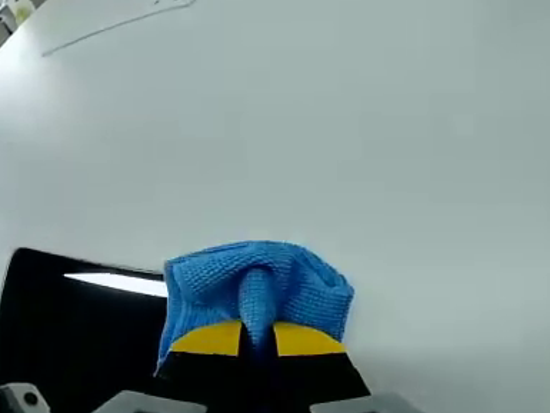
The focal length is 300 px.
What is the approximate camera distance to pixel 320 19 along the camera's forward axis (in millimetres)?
241

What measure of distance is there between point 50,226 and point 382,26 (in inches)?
12.92

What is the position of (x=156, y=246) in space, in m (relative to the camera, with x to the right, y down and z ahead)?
(-0.068, 0.024, 0.163)

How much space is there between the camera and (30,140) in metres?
0.237

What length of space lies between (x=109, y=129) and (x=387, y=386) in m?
0.261

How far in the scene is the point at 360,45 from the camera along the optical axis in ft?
0.709

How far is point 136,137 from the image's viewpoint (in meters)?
0.205

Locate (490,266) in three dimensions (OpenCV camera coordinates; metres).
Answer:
(0.119, 0.034, 0.131)

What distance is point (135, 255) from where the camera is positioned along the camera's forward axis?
0.531 feet

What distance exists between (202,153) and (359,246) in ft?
0.369

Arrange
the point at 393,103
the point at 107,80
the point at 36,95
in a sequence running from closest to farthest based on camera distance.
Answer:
the point at 393,103 → the point at 107,80 → the point at 36,95

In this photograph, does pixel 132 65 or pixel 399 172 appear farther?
pixel 132 65

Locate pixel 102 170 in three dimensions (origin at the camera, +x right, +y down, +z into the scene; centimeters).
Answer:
(-12.8, -2.6, 19.6)

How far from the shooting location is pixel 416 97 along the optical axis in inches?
7.27

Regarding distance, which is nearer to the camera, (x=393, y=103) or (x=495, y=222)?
(x=495, y=222)

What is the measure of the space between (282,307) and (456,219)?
0.353 ft

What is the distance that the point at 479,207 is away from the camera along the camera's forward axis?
146mm

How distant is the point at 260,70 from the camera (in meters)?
0.216

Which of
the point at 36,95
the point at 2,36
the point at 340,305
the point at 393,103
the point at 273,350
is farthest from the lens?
the point at 2,36

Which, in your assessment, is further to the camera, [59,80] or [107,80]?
[59,80]

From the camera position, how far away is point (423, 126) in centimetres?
17.4

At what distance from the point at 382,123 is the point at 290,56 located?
9.6 cm

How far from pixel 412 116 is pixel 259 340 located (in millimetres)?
163
